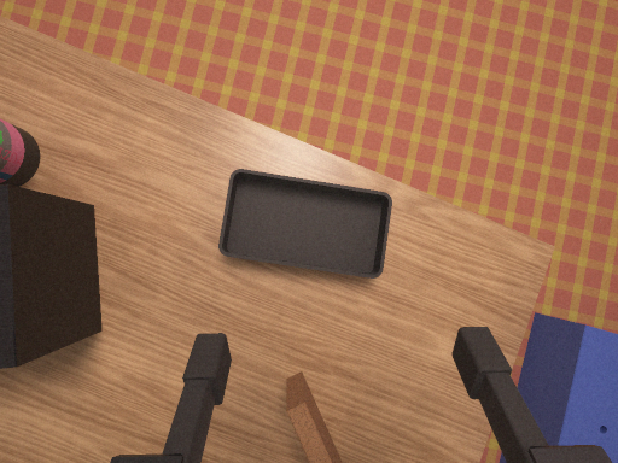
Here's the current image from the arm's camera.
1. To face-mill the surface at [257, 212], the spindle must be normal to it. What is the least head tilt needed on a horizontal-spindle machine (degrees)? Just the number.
90
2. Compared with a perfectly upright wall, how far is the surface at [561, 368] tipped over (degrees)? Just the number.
0
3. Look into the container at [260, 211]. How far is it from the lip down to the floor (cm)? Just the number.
1.8
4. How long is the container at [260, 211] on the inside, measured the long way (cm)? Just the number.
10.4
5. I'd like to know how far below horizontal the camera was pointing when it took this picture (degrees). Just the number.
85
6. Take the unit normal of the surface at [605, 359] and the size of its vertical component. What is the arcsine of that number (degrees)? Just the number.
90
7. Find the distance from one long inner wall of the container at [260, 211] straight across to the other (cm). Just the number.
5.3
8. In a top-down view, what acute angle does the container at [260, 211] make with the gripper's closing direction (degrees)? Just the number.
10
